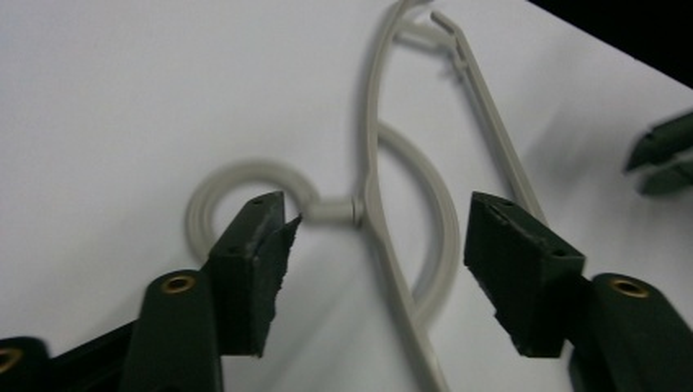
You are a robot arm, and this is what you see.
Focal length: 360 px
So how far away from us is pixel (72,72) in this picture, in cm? 20.9 cm
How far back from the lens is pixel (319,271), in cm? 18.0 cm
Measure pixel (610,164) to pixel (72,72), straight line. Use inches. 14.4 in
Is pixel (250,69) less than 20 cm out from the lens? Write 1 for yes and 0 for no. 0
